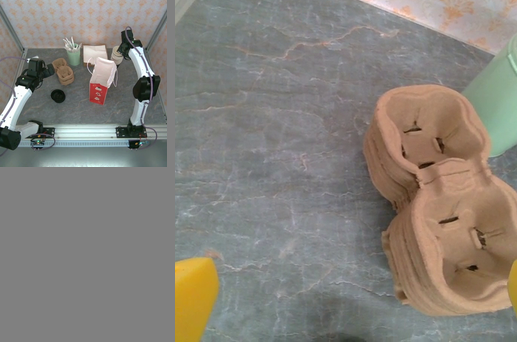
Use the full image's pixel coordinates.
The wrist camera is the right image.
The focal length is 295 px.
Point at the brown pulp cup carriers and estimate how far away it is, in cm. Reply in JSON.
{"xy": [444, 208], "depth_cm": 26.5}
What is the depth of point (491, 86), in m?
0.33
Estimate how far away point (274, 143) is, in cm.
35.7
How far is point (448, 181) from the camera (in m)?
0.25
